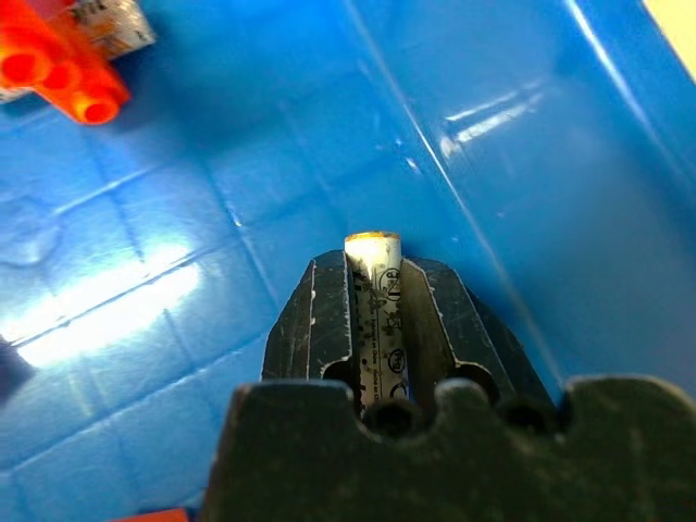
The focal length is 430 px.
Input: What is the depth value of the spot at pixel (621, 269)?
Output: The spot at pixel (621, 269) sits about 4.5 in away.
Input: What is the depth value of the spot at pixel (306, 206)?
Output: The spot at pixel (306, 206) sits about 4.5 in away.
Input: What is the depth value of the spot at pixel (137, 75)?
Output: The spot at pixel (137, 75) sits about 4.7 in away.
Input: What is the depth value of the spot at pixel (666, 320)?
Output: The spot at pixel (666, 320) sits about 4.4 in away.
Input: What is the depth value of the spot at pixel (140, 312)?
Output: The spot at pixel (140, 312) sits about 4.4 in away.
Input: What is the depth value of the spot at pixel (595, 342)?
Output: The spot at pixel (595, 342) sits about 4.3 in away.
